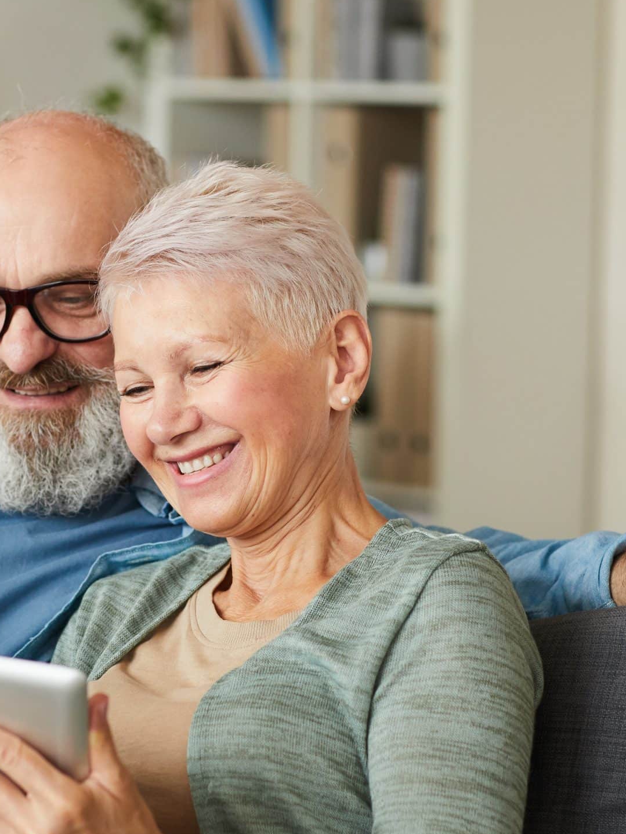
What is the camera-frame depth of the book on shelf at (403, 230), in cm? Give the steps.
Edges: (404, 164), (401, 282)
Physical size parallel to the image plane ≈ 27.5 cm
Size in the image = √((404 - 401)² + (282 - 164)²) = 118 px
Focal length ≈ 1500 px
Distance from the camera = focal length · physical size / size in the image = 1500 · 27.5 / 118 = 349.6 cm
